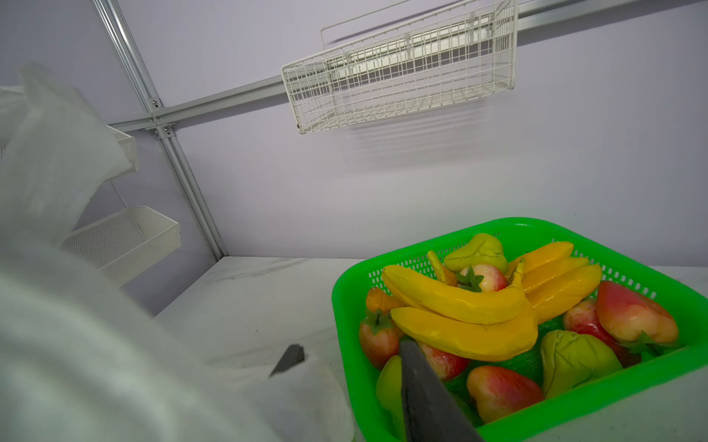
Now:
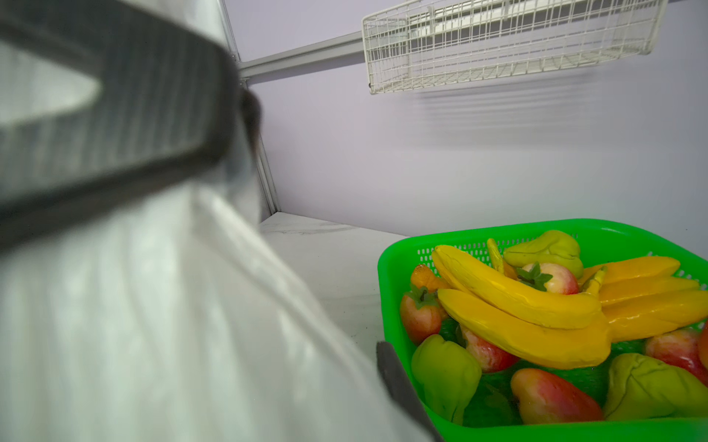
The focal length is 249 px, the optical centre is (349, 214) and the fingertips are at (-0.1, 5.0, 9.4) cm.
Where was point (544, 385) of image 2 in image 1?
[492, 380]
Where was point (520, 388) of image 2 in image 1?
[475, 388]
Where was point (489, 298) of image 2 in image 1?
[436, 308]
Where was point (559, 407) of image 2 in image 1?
[507, 398]
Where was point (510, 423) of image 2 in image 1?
[473, 425]
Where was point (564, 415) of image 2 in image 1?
[512, 404]
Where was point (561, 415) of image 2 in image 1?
[510, 405]
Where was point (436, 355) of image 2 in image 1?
[397, 377]
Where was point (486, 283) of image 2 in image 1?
[431, 295]
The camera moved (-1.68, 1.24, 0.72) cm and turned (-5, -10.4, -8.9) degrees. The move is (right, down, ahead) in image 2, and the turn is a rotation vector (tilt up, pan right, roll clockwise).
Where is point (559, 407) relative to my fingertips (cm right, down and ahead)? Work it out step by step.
Match in image 1: (507, 398)
Lens distortion: small, but non-square pixels can throw off triangulation
Estimated depth: about 23.1 cm
Right of the camera: about 19.5 cm
Down from the camera: about 16.9 cm
From the fingertips = (right, down, depth) - fingertips = (19.5, 16.9, 23.1) - (-0.1, 5.0, 9.4) = (19.6, 11.9, 13.7) cm
Between the fingers? no
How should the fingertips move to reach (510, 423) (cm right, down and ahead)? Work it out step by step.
Match in image 1: (473, 425)
Lens distortion: small, but non-square pixels can throw off triangulation
Estimated depth: about 24.9 cm
Right of the camera: about 16.1 cm
Down from the camera: about 19.7 cm
From the fingertips = (right, down, depth) - fingertips = (16.1, 19.7, 24.9) - (-0.1, 5.0, 9.4) = (16.2, 14.7, 15.5) cm
Between the fingers? no
